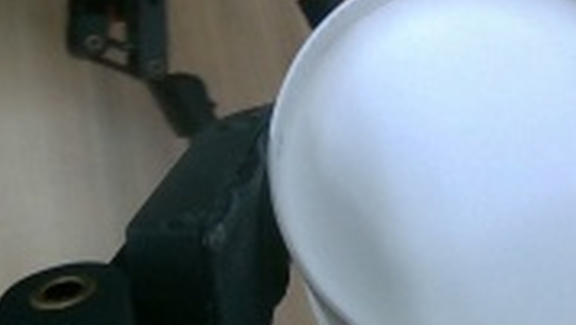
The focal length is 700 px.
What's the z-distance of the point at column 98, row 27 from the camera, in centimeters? Somewhere near 26.0 centimeters.
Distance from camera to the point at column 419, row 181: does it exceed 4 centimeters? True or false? true
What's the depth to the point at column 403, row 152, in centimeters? That's 8.8 centimeters.
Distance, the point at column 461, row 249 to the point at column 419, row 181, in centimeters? 1.0 centimeters
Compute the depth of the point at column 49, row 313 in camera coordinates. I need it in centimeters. Looks like 7.0 centimeters.
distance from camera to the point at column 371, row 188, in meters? Approximately 0.088 meters.
